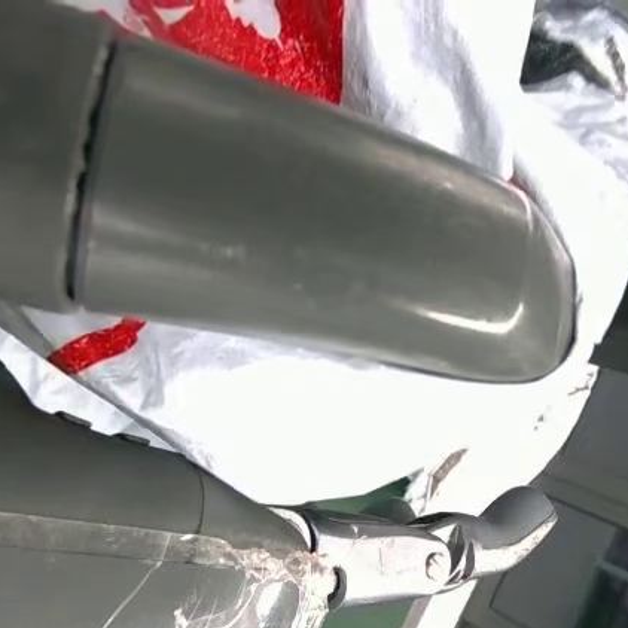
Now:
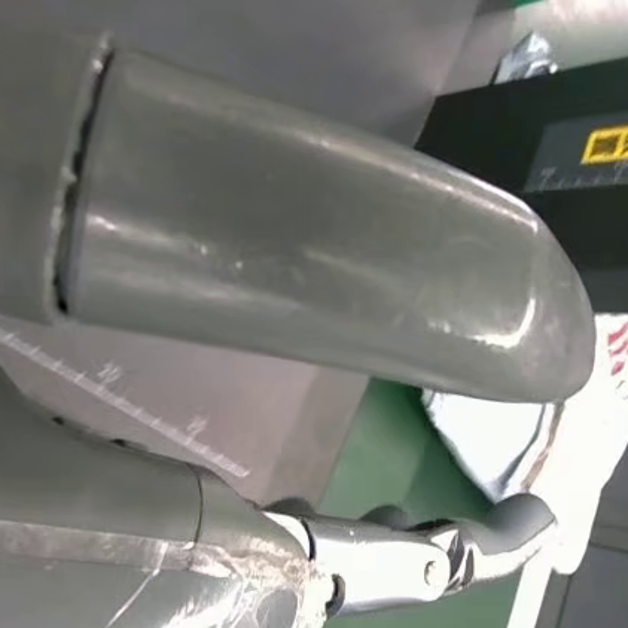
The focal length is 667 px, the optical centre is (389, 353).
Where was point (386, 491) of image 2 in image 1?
hidden
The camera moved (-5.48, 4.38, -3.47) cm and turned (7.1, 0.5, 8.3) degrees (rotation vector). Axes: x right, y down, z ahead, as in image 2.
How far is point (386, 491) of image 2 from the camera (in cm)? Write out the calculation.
In image 1: hidden, so can't triangulate
Depth by eye: about 51.9 cm
